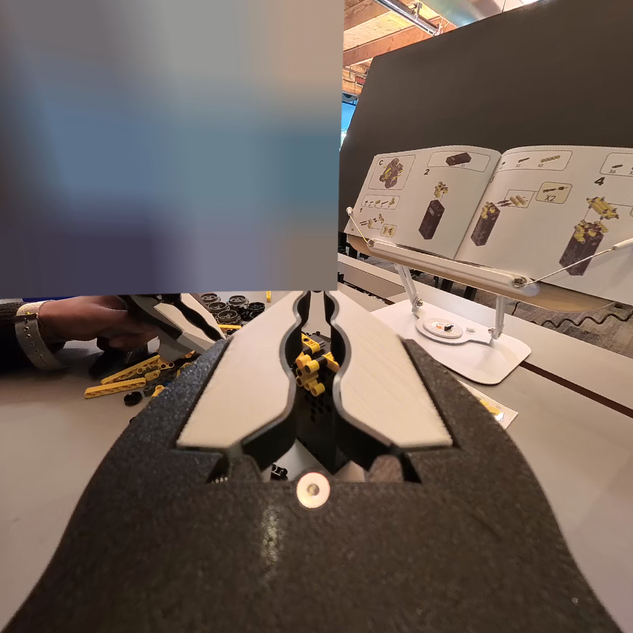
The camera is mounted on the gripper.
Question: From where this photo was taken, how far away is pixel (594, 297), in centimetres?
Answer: Approximately 25 centimetres.

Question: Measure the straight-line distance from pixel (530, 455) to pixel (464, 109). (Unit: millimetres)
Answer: About 394 millimetres, straight-line.

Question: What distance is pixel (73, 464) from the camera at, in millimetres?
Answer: The depth is 233 millimetres.

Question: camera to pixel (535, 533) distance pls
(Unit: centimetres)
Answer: I'd estimate 5 centimetres.

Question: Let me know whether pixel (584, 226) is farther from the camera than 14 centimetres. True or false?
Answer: True

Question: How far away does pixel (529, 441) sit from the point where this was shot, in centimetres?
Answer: It's 28 centimetres away.

